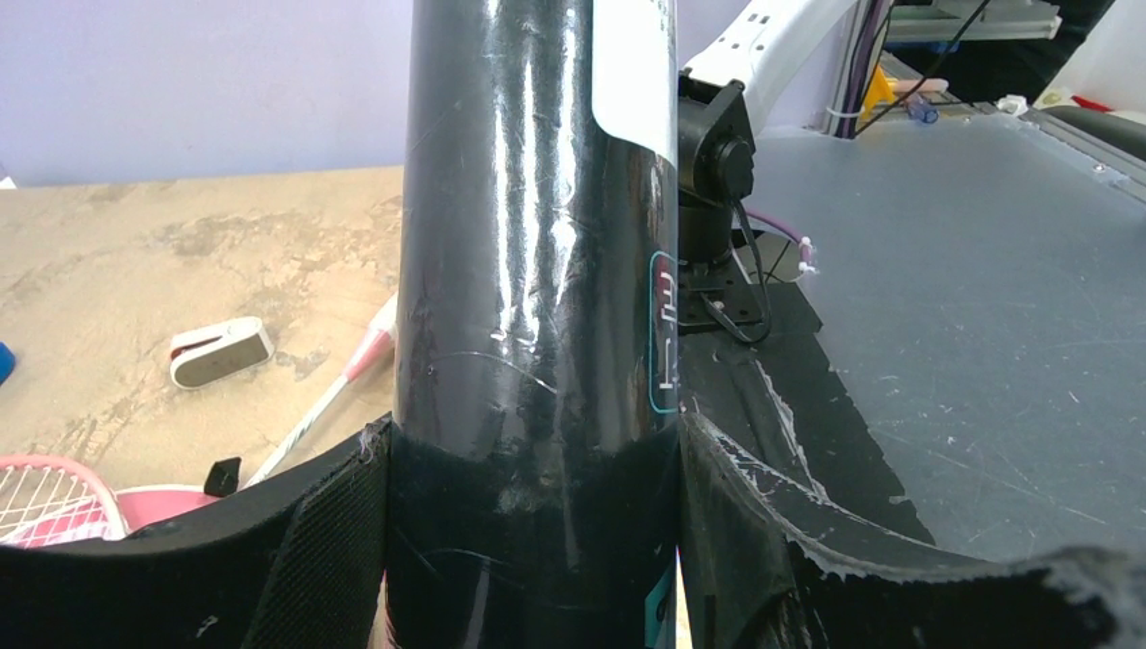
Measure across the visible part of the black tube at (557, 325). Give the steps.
Real span ≈ 5.6 cm
Edge pixels: (399, 320), (675, 329)
Span in the image = sqrt((675 - 399)^2 + (329 - 320)^2) = 276 px
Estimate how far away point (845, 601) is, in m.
0.063
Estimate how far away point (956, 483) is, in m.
0.330
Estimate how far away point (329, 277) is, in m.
0.514
